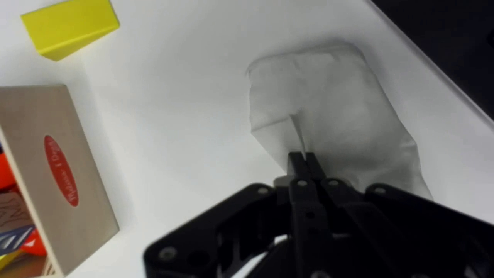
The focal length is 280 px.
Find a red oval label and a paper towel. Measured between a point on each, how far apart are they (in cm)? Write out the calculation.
Red oval label: pixel (61, 170), depth ≈ 20.5 cm
Paper towel: pixel (347, 108), depth ≈ 16.9 cm
Difference in the image plane ≈ 19.9 cm
Depth difference = 20.5 − 16.9 = 3.6 cm
Total distance = √(difference in the image plane² + depth difference²) = √(19.9² + 3.6²) = 20.2 cm
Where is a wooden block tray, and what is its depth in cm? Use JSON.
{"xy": [83, 185], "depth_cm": 22.2}
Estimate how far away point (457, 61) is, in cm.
18.0
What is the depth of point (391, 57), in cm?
18.6
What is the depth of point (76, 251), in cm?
20.0
